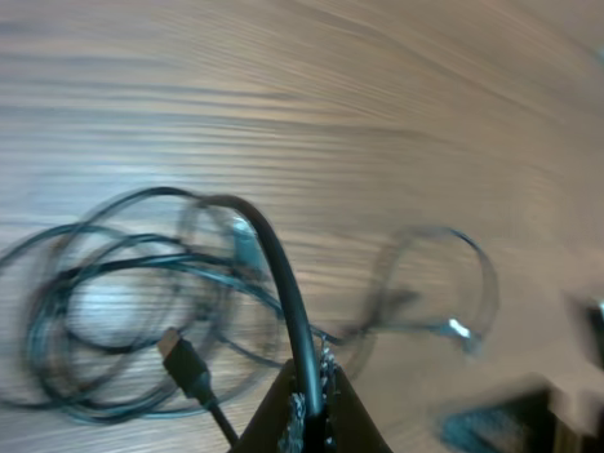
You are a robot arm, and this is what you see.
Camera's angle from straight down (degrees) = 34°
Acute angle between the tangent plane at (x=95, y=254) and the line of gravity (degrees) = 90°
